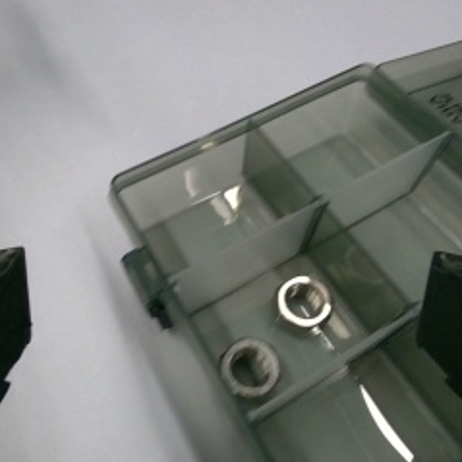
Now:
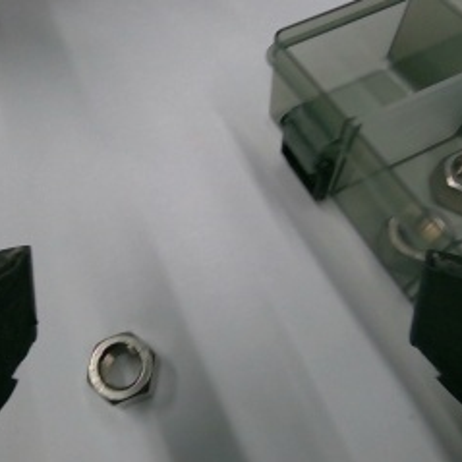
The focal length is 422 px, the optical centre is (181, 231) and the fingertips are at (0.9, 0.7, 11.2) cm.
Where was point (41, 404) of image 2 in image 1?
out of view
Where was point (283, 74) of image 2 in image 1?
[118, 218]
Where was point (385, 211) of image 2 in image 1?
[213, 351]
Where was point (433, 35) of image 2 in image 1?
[269, 165]
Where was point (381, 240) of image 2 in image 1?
[215, 376]
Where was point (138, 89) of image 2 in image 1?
[11, 205]
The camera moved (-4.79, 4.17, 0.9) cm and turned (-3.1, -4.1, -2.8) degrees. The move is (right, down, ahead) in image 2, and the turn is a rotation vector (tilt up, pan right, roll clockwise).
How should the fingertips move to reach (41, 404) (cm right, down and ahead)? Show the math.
Match in image 1: out of view, so can't triangulate
Depth ≈ 14.2 cm
Right of the camera = (x - centre x) · depth / focal length = (41 - 181) · 14.2 / 422 = -4.7 cm
Down from the camera = (y - centre y) · depth / focal length = (404 - 231) · 14.2 / 422 = 5.8 cm
Offset = (right, down, depth) - fingertips = (-4.7, 5.8, 14.2) - (0.9, 0.7, 11.2) = (-5.6, 5.1, 3.0) cm
Between the fingers? no
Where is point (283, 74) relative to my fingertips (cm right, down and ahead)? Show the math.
Match in image 1: (118, 218)
Lens distortion: small
With the camera's turn undone = (118, 218) rotated by (3.1, 4.1, 2.8) degrees = (150, 193)
Parallax in x = 150 - 283 = -133 px
Pixels from centre = 150 - 181 = -31 px
Depth = (focal length · move right - pixels from centre · move ahead) / parallax = (422 · (-4.79) - (-31) · 0.9) / (-133) = (-2021.38 - (-27.9)) / (-133) = -1993.48 / (-133) = 15.0 cm
Right of the camera = (x - centre x) · depth / focal length = (283 - 181) · 15.0 / 422 = 3.6 cm
Down from the camera = (y - centre y) · depth / focal length = (74 - 231) · 15.0 / 422 = -5.6 cm
Offset = (right, down, depth) - fingertips = (3.6, -5.6, 15.0) - (0.9, 0.7, 11.2) = (2.7, -6.3, 3.8) cm
Between the fingers? no
